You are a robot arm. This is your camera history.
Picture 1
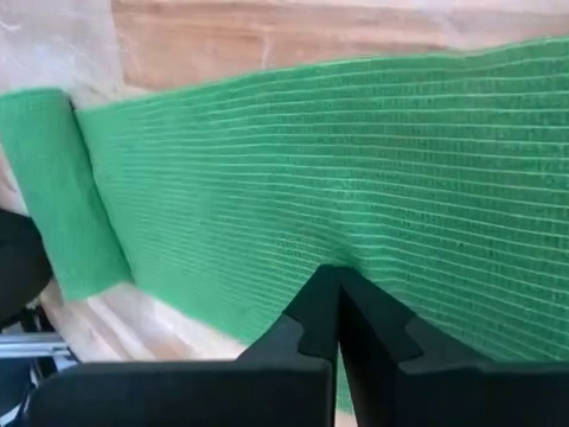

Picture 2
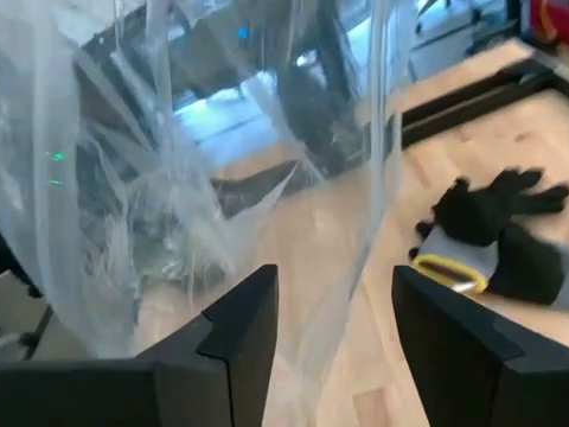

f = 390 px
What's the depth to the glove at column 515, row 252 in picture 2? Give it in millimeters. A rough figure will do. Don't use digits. Three hundred seventy-one millimetres.
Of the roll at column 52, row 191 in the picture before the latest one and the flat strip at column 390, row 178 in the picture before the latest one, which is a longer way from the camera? The roll.
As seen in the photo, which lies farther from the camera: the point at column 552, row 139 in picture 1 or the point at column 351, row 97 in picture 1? The point at column 351, row 97 in picture 1.
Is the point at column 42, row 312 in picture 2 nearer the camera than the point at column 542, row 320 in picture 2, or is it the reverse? The point at column 542, row 320 in picture 2.
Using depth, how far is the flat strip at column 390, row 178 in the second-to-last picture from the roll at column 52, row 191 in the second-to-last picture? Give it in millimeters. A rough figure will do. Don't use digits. One hundred seventy-nine millimetres.
